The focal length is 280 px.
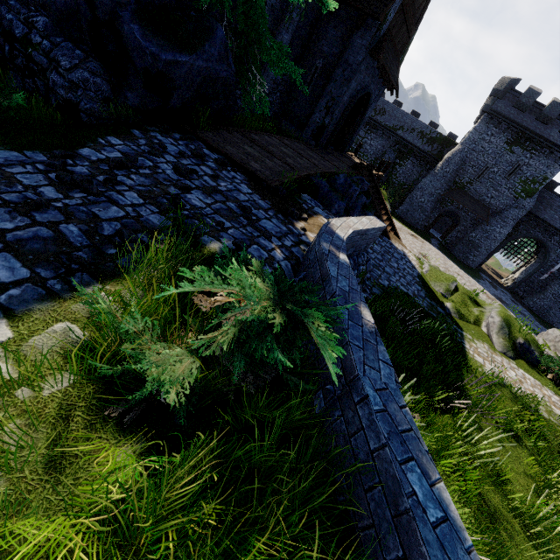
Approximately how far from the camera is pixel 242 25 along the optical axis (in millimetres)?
7168

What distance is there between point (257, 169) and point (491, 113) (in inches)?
1429

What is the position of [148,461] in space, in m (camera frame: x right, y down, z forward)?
(-0.86, 1.19, 1.83)

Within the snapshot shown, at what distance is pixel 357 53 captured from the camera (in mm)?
13500

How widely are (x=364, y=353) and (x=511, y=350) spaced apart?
1244 cm

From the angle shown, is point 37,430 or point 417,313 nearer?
point 37,430

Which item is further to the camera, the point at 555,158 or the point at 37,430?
the point at 555,158

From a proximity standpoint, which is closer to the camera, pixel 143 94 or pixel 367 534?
pixel 367 534

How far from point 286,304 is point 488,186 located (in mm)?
40861

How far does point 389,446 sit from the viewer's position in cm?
204

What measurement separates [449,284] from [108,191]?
1523cm

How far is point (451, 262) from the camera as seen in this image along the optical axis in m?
30.7

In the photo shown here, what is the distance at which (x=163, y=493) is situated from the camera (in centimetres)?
158

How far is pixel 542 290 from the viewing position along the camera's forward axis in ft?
115

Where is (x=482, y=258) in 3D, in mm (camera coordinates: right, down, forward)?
(25637, -2713, 35438)

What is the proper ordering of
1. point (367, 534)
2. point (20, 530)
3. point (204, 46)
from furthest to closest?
point (204, 46) → point (367, 534) → point (20, 530)

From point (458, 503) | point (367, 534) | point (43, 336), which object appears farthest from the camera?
point (458, 503)

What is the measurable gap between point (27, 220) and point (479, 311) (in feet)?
53.4

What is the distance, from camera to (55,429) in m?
1.73

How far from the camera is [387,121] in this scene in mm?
37844

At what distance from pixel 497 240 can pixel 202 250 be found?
40.6 meters

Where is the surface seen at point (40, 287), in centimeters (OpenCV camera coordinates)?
(-202, 6, 237)

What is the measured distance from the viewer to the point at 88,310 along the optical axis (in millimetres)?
2428
